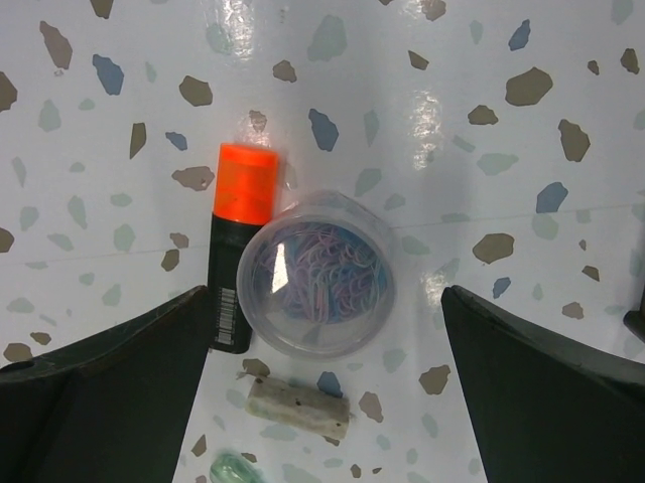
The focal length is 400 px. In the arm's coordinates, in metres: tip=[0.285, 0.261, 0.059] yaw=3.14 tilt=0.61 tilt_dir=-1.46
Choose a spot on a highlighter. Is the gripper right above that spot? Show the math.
Highlighter: pixel (247, 170)
Spot straight below the gripper: (330, 280)
Offset right in the picture ≈ -0.037 m
Offset up in the picture ≈ 0.043 m
Picture right, in the arm's axes = (cos(yaw), sin(yaw)) = (cos(3.14), sin(3.14)) = (-1.000, 0.002)
Picture up, in the arm's axes = (-sin(yaw), cos(yaw)) = (-0.002, -1.000)
Move = offset right · picture right + offset up · picture up = -0.037 · (-1.000, 0.002) + 0.043 · (-0.002, -1.000) = (0.037, -0.043) m
Goal = tip + move = (0.285, 0.261) + (0.037, -0.043) = (0.322, 0.218) m
Distance to move = √(0.037² + (-0.043)²) = 0.057 m
Lined up (within 0.02 m)? 0.057 ≥ 0.02, so no
